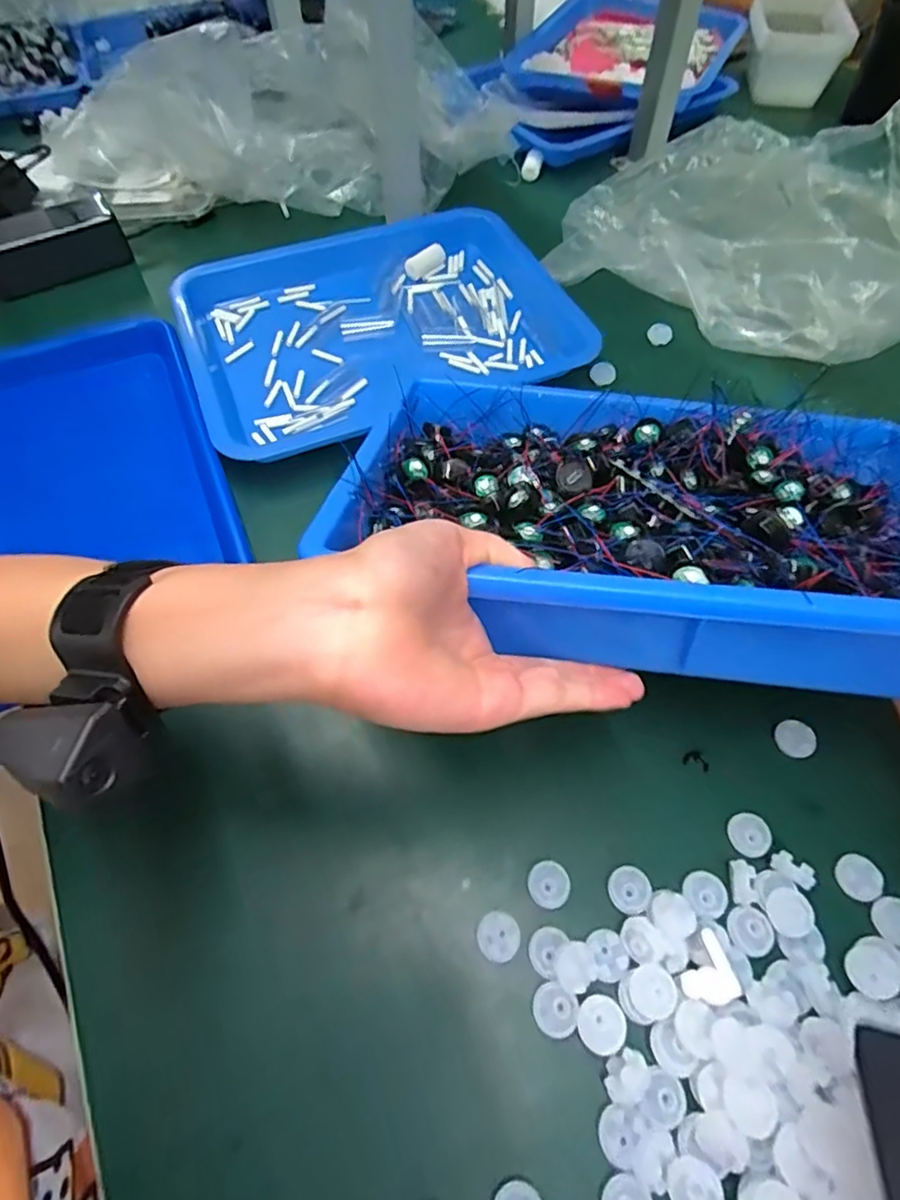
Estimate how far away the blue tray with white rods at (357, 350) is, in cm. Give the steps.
Edges: (199, 404), (569, 296)
Real span ≈ 35.0 cm
Span in pixels = √((569 − 199)² + (404 − 296)²) = 385 px
Focal length ≈ 620 px
Depth = focal length × real span ÷ span in pixels = 620 × 35.0 ÷ 385 = 56.4 cm
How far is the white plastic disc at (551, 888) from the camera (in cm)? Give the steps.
Edges: (549, 860), (549, 910)
Real span ≈ 2.6 cm
Span in pixels = 910 − 860 = 50 px
Depth = focal length × real span ÷ span in pixels = 620 × 2.6 ÷ 50 = 32.2 cm
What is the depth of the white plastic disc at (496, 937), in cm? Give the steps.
Edges: (498, 911), (498, 964)
Real span ≈ 2.6 cm
Span in pixels = 964 − 911 = 53 px
Depth = focal length × real span ÷ span in pixels = 620 × 2.6 ÷ 53 = 30.4 cm
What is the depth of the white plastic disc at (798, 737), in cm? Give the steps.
Edges: (773, 739), (817, 739)
Real span ≈ 2.6 cm
Span in pixels = 817 − 773 = 44 px
Depth = focal length × real span ÷ span in pixels = 620 × 2.6 ÷ 44 = 36.6 cm
